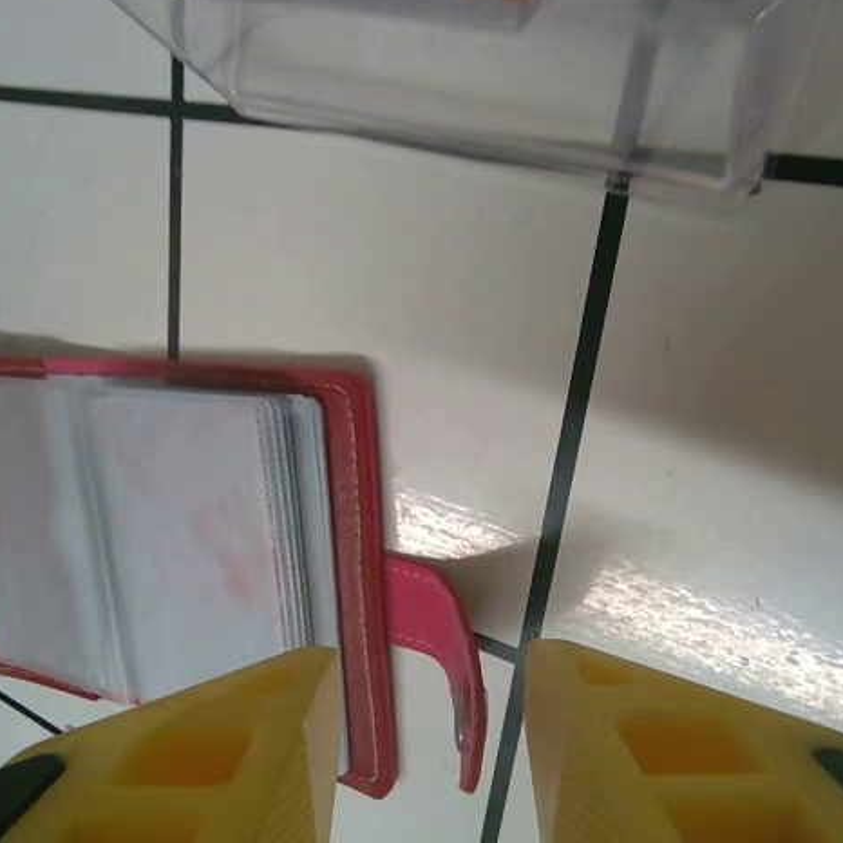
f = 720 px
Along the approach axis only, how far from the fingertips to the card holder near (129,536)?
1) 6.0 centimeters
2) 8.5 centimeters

2

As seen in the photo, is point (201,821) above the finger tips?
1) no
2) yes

1

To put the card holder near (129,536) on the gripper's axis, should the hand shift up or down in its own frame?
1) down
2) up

1

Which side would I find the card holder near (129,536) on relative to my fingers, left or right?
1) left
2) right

1

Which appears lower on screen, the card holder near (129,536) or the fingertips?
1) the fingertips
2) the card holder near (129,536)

1

